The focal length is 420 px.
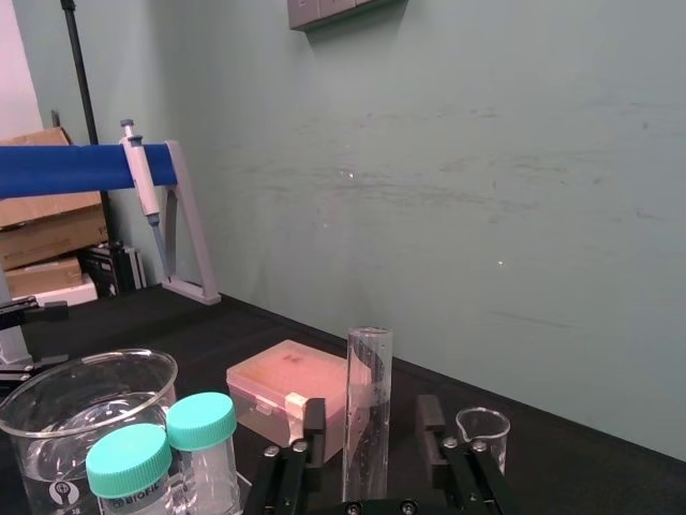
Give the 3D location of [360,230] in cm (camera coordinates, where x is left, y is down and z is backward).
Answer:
(-2.8, -7.2, -89.0)

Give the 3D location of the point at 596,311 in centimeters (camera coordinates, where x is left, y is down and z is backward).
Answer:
(-36.6, 6.9, -61.5)

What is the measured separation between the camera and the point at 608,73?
0.54 metres

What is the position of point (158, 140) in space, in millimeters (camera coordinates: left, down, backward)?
(631, -415, -1401)

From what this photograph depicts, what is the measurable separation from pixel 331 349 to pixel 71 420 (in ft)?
1.05

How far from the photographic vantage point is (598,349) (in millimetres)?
625

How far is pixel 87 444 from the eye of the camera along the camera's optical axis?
8.42 inches

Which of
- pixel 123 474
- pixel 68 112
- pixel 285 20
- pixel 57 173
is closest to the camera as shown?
pixel 123 474

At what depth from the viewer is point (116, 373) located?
0.29m

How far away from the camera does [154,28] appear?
1.25 metres

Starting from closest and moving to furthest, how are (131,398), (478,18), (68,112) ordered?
1. (131,398)
2. (478,18)
3. (68,112)

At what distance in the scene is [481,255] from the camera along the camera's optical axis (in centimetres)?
71.8

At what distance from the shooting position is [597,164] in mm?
570

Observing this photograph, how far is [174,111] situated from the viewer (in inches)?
50.77

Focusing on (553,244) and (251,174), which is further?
(251,174)

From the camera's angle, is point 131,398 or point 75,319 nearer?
point 131,398

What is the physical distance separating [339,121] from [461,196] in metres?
0.31

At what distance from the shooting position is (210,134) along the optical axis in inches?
46.56

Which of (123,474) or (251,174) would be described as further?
(251,174)

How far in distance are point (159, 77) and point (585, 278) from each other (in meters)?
1.31

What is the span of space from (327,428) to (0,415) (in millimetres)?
212

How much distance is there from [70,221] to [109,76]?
58.3 centimetres

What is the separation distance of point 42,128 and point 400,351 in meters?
2.47
